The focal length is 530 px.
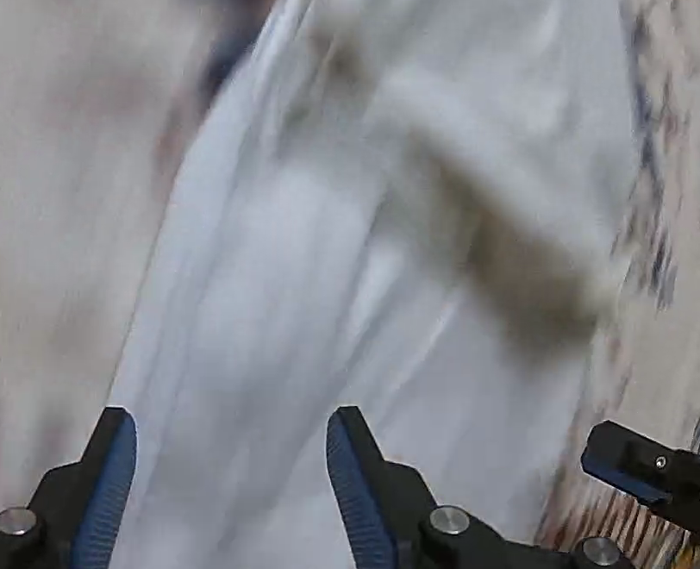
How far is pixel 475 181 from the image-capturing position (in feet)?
0.637

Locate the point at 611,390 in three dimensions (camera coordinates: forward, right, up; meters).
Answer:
(0.317, 0.183, -0.070)

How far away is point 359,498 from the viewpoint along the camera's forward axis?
0.091 meters

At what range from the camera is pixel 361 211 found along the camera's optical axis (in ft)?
0.556

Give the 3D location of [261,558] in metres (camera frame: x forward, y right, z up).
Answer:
(0.167, -0.028, -0.100)

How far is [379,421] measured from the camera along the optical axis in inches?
7.38

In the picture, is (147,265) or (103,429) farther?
(147,265)

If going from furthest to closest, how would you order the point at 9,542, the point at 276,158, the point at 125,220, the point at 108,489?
the point at 276,158 > the point at 125,220 > the point at 108,489 > the point at 9,542

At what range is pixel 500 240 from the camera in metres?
0.210

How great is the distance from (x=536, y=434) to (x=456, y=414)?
0.075m

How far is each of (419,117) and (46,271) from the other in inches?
5.25

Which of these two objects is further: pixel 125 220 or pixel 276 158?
pixel 276 158

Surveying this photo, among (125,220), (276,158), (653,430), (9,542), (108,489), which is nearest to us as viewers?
(9,542)

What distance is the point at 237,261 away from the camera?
14.6cm

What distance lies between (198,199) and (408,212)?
0.078 metres

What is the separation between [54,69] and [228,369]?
0.324ft

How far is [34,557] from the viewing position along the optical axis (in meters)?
0.059

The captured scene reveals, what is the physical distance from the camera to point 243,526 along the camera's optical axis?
0.160 metres

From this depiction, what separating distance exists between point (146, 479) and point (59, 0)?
0.141 m

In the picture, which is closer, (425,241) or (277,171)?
(277,171)

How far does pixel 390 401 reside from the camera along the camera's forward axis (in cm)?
18.9

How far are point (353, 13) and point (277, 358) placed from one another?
118 millimetres

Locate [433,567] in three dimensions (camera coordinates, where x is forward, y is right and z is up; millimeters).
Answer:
(73, 15, -45)
